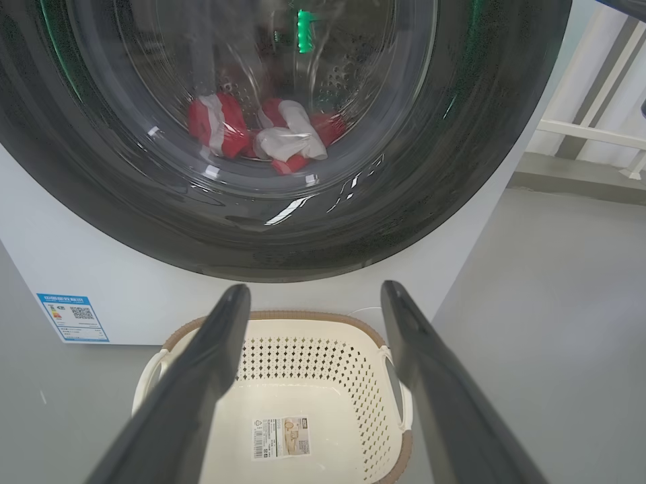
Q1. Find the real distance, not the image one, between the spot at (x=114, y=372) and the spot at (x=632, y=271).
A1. 54.3 inches

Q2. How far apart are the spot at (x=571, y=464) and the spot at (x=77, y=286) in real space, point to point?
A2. 30.4 inches

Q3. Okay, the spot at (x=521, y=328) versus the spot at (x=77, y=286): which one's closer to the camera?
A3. the spot at (x=77, y=286)

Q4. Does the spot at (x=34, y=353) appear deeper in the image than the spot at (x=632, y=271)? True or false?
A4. false

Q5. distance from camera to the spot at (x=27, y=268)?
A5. 15.3 inches

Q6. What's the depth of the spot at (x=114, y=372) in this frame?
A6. 17.9 inches

